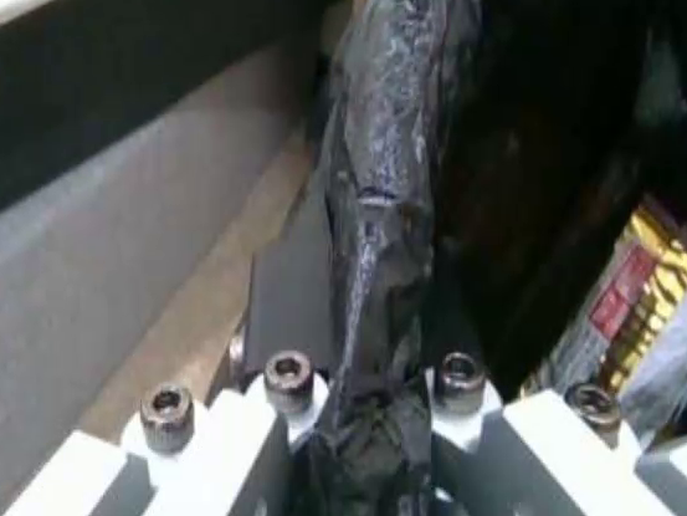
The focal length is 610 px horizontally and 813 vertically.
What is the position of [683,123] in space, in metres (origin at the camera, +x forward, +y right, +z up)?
(0.227, 0.121, 0.036)

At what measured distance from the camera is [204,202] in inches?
27.91

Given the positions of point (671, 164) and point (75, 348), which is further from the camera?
point (75, 348)

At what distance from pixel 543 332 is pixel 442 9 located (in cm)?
18.7

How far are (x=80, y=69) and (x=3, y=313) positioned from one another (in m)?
0.155

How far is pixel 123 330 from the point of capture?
603 millimetres

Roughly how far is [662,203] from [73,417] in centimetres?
50.2

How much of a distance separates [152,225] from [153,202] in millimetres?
19

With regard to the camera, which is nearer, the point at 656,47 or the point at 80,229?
the point at 656,47

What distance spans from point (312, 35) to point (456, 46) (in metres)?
0.894

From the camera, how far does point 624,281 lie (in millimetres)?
259

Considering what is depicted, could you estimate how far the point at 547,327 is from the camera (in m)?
0.271

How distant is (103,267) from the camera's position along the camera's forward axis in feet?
1.812

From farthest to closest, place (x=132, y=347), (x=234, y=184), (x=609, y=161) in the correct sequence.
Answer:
1. (x=234, y=184)
2. (x=132, y=347)
3. (x=609, y=161)

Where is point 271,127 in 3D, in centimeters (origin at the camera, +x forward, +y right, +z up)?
(86.5, -10.5, 14.1)

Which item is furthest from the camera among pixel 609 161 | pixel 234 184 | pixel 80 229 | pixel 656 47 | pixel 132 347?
pixel 234 184

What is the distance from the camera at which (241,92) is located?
747 millimetres

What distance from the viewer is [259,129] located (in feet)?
2.711

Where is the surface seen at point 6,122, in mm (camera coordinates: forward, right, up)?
(416, -244, 73)

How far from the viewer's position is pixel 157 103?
1.875ft

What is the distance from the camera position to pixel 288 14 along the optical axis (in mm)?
734

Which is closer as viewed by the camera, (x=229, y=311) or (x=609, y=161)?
(x=609, y=161)
